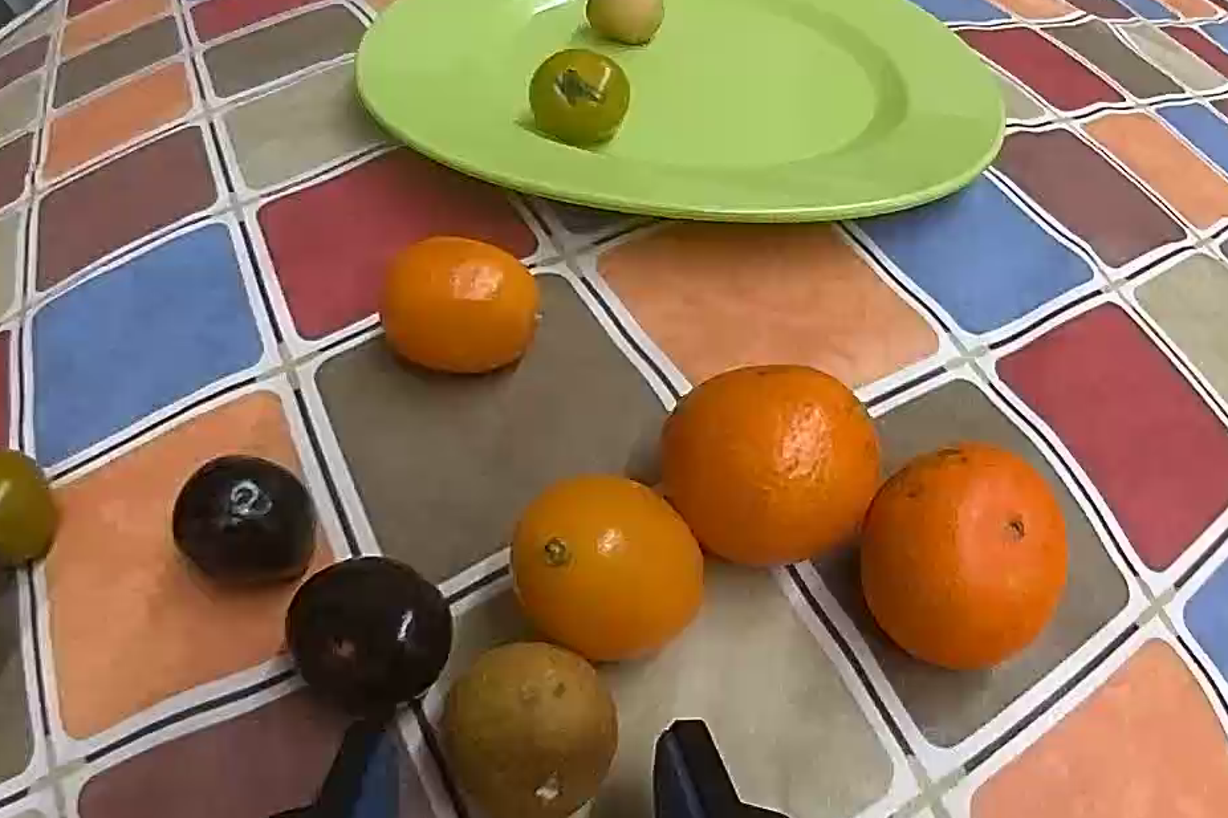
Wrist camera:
> Assuming they are the same real size, which would fill more of this camera's frame, the green fruit at pixel <581, 94> or the brown fruit at pixel <531, 735>? Format: JSON
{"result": "the brown fruit"}
> Turn the image a quarter turn counterclockwise. Which of the small tan fruit at pixel <623, 8> or the brown fruit at pixel <531, 735> would then be further right? Format: JSON
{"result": "the brown fruit"}
